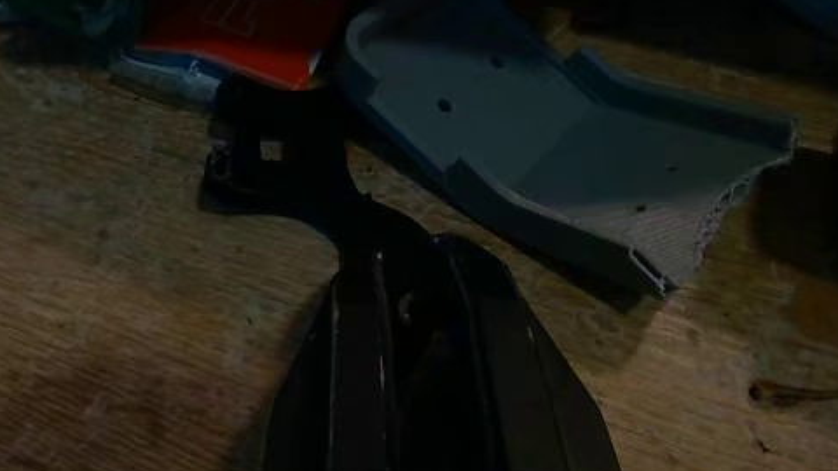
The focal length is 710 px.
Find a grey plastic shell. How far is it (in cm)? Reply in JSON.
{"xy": [570, 140], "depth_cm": 14.3}
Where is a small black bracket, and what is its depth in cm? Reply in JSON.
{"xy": [257, 143], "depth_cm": 14.5}
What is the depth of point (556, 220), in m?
0.122
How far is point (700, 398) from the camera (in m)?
0.109
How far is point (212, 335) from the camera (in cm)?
11.9
